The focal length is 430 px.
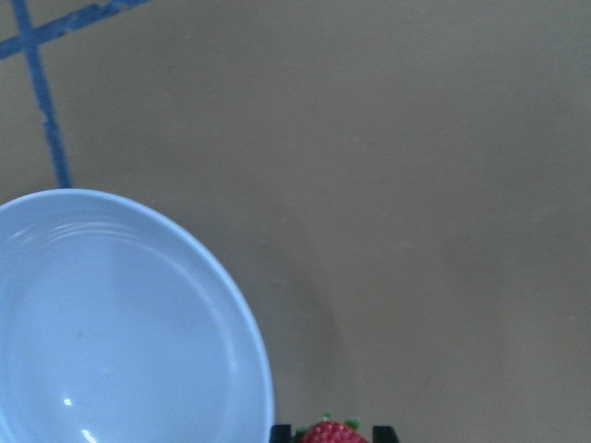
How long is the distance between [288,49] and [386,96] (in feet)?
0.175

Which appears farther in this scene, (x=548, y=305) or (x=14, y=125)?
(x=14, y=125)

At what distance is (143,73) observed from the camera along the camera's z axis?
225 millimetres

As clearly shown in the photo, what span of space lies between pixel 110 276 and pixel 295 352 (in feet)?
0.349

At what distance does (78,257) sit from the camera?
0.759ft

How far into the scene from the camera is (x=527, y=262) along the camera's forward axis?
0.628 ft

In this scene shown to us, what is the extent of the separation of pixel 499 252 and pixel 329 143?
0.093m

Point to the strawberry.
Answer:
(330,432)

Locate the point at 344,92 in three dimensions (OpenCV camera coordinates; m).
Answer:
(0.023, -0.061, 0.204)

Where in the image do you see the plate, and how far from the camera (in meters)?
(111,324), 0.231 meters

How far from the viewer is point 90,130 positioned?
9.18 inches

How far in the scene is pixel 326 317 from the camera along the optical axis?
0.681ft

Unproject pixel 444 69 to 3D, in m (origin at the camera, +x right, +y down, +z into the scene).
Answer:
(0.068, -0.069, 0.195)

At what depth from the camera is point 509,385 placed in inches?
7.68

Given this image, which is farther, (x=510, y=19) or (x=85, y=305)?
(x=85, y=305)

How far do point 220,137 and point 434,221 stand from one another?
0.113 meters

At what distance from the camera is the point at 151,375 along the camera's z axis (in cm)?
22.7

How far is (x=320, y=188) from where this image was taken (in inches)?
8.18
